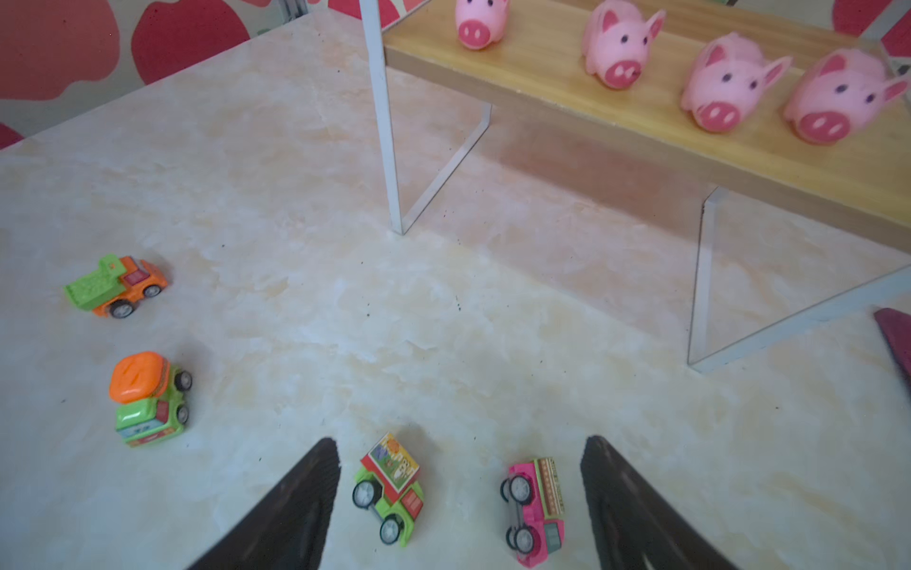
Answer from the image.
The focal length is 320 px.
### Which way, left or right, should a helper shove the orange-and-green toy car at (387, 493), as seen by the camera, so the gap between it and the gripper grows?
left

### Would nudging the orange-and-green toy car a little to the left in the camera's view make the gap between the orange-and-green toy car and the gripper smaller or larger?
larger

